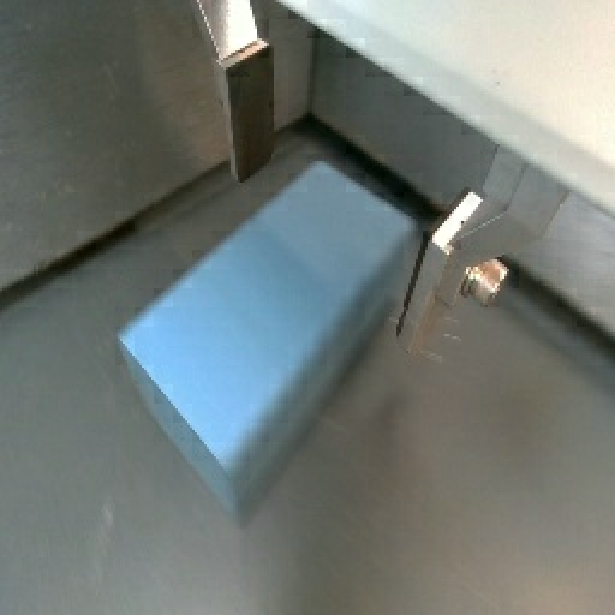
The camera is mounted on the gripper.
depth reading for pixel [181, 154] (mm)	191
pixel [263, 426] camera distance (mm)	106
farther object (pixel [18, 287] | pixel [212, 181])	pixel [212, 181]
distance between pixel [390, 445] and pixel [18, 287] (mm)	164
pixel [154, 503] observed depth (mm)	121
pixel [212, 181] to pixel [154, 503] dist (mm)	131
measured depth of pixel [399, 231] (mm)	146
